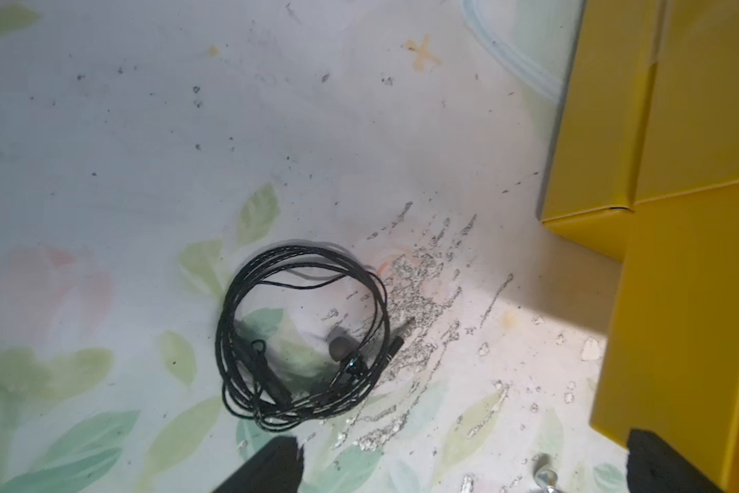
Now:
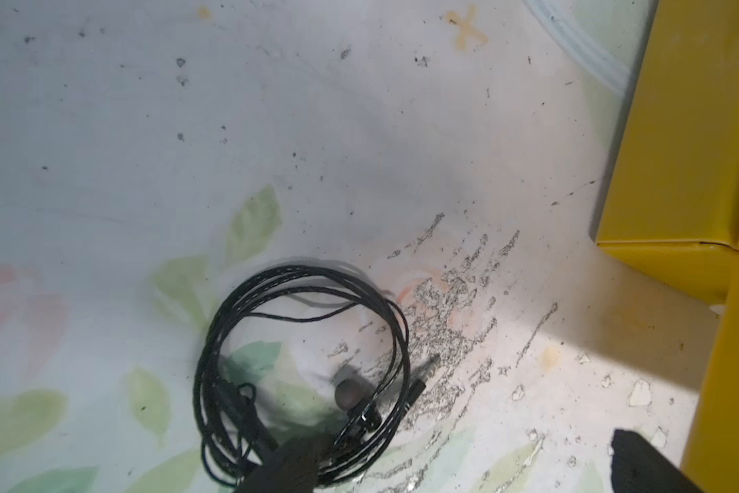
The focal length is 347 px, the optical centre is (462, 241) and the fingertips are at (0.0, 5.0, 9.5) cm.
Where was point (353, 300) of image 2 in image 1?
[341, 273]
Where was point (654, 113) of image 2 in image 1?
[579, 114]
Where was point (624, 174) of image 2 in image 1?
[558, 164]
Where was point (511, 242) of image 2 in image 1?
[470, 224]
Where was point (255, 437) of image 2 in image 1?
[267, 380]
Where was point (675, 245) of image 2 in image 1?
[594, 213]
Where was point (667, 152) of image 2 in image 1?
[587, 143]
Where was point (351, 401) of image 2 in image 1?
[342, 353]
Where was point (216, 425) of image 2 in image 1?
[234, 372]
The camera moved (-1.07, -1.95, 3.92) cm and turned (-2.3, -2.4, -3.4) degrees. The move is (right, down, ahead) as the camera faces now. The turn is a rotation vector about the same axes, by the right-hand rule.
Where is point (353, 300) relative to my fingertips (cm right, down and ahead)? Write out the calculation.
In image 1: (341, 273)
Lens distortion: small
Without the rotation = (341, 273) rotated by (2.3, 2.4, 3.4) degrees = (356, 252)
Disparity in y = 252 - 300 = -48 px
Pixels from centre = 252 - 241 = 11 px
Depth = (focal length * move down - pixels from centre * move ahead) / disparity = (347 * (-1.95) - 11 * 3.92) / (-48) = (-676.65 - 43.12) / (-48) = -719.77 / (-48) = 15.0 cm
Right of the camera: about -4.7 cm
Down from the camera: about 2.4 cm
From the fingertips = (right, down, depth) - fingertips = (-4.7, 2.4, 15.0) - (0.0, 5.0, 9.5) = (-4.7, -2.6, 5.5) cm
Would the fingertips close on that exact spot? no
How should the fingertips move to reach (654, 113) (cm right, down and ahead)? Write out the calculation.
In image 1: (579, 114)
Lens distortion: small
Without the rotation = (579, 114) rotated by (2.3, 2.4, 3.4) degrees = (605, 104)
Disparity in x = 605 - 654 = -49 px
Pixels from centre = 605 - 462 = 143 px
Depth = (focal length * move right - pixels from centre * move ahead) / disparity = (347 * (-1.07) - 143 * 3.92) / (-49) = (-371.29 - 560.56) / (-49) = -931.85 / (-49) = 19.0 cm
Right of the camera: about 10.6 cm
Down from the camera: about -6.6 cm
From the fingertips = (right, down, depth) - fingertips = (10.6, -6.6, 19.0) - (0.0, 5.0, 9.5) = (10.6, -11.6, 9.5) cm
Would the fingertips close on that exact spot? no
